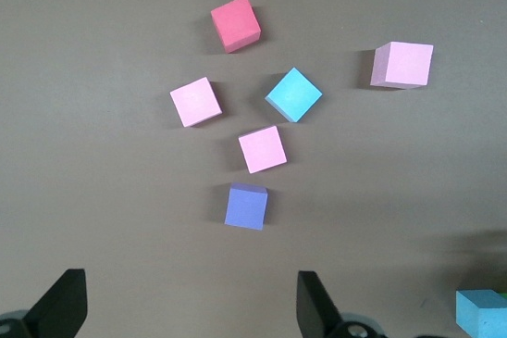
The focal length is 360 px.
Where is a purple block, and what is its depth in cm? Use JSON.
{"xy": [246, 206], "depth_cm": 57.6}
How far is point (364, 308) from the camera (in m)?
0.640
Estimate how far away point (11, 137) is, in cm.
65.5
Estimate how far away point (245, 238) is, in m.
0.643
